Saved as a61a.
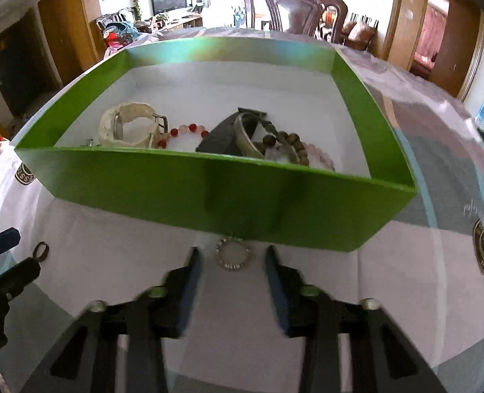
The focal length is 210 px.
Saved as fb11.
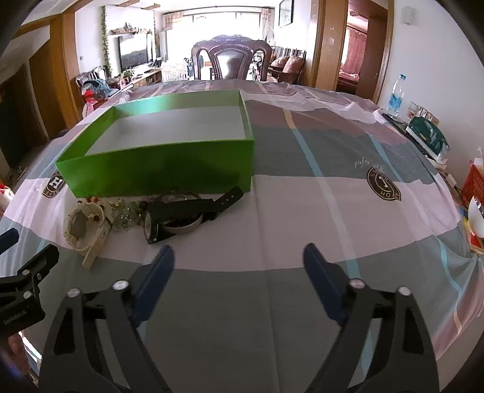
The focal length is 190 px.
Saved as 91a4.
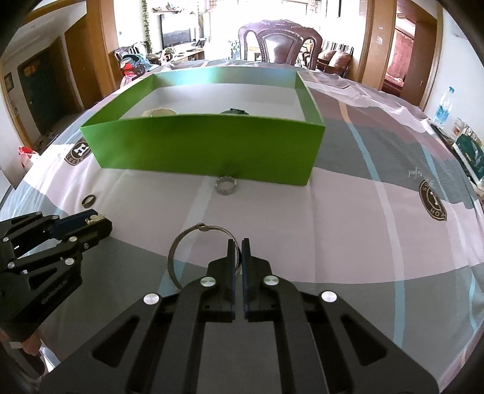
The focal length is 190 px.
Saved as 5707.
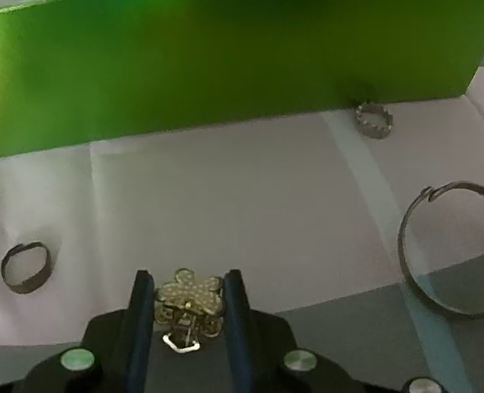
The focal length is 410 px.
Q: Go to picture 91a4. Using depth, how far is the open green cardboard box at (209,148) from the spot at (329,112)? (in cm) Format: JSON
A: {"answer_cm": 28.1}
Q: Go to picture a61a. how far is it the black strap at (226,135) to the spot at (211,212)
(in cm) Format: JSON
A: {"answer_cm": 5.9}
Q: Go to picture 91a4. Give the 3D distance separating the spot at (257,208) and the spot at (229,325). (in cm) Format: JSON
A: {"answer_cm": 10.6}
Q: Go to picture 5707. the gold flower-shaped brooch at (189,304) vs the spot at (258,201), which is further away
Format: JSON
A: {"answer": "spot at (258,201)"}
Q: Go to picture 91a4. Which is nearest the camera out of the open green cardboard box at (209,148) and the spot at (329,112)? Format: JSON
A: {"answer": "open green cardboard box at (209,148)"}
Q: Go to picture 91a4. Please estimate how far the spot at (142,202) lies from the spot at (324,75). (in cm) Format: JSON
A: {"answer_cm": 72.5}
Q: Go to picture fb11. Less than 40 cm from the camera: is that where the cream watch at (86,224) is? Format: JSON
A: {"answer": true}
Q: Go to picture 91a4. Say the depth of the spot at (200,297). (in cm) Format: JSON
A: {"answer_cm": 6.7}
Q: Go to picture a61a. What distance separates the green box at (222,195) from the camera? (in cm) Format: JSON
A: {"answer_cm": 9.5}
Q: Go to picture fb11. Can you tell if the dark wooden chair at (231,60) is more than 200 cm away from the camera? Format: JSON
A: {"answer": false}
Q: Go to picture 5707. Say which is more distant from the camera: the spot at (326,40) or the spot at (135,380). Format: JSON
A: {"answer": "spot at (326,40)"}
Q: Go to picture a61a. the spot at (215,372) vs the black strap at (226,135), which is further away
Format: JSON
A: {"answer": "black strap at (226,135)"}
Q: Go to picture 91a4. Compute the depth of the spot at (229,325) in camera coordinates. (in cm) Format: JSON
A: {"answer_cm": 11.0}
